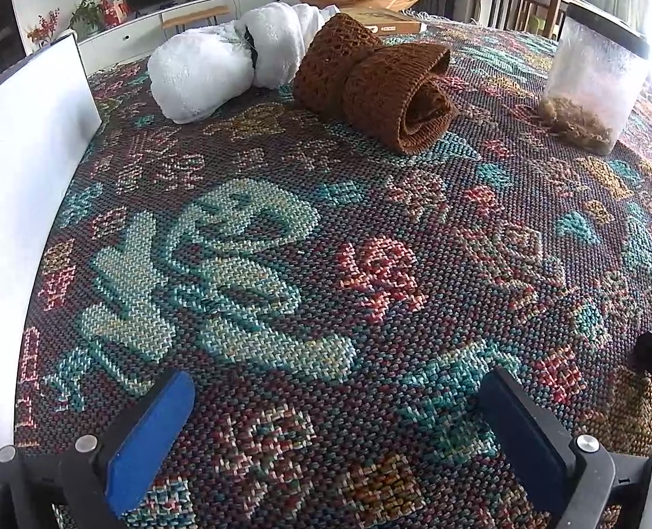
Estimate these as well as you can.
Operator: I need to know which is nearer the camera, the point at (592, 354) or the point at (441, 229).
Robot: the point at (592, 354)
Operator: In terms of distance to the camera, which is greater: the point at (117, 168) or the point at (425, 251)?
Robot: the point at (117, 168)
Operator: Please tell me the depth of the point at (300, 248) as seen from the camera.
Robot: 14.8 cm
